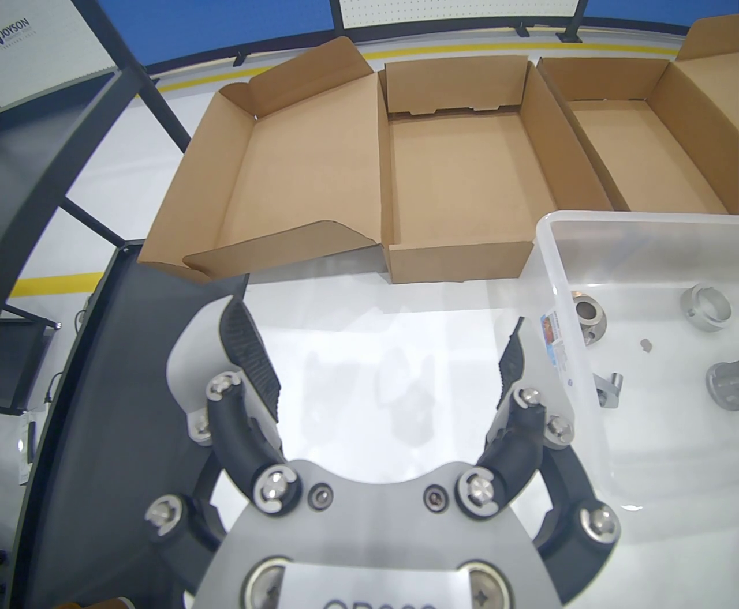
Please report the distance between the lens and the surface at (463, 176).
Roughly 352 mm.
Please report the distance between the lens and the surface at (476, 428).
Roughly 238 mm.
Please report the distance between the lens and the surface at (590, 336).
Roughly 252 mm.
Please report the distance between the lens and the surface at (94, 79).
Roughly 287 mm.
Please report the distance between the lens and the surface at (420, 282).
Roughly 298 mm.
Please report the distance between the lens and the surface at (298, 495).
Roughly 60 mm.
